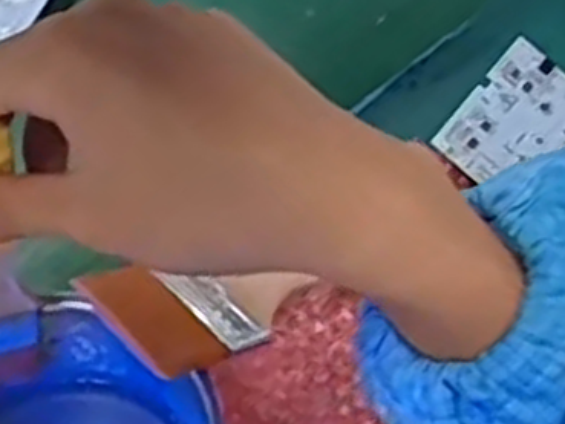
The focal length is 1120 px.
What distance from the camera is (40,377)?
1.459 ft

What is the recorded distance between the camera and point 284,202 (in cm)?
29.0

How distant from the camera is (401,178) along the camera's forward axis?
0.300m

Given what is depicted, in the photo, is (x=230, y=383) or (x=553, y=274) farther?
(x=230, y=383)

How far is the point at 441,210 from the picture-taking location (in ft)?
1.009

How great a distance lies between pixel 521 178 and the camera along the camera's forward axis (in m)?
0.326

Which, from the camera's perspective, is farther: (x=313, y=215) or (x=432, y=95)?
(x=432, y=95)

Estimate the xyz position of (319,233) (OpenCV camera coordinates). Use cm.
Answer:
(1.0, 0.6, 29.3)

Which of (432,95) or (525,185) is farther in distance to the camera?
(432,95)

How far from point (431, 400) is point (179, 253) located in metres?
0.084

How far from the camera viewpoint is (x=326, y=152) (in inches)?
11.52

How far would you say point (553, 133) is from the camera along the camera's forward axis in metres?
0.540

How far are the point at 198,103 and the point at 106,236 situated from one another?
0.049 meters

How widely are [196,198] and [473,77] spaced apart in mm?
292

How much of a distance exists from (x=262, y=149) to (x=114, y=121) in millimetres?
39

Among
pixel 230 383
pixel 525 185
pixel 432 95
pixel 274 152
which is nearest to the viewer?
pixel 274 152

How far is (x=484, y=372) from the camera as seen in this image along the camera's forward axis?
30.8cm

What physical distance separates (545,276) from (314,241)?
69mm

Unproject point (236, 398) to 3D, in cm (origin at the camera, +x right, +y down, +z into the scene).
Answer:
(-1.8, 7.5, 44.9)

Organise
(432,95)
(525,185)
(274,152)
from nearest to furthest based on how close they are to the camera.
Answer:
(274,152), (525,185), (432,95)

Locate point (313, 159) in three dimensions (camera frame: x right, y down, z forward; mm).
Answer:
(8, -13, 290)

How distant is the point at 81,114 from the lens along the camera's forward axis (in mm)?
297

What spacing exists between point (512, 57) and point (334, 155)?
27.7 cm
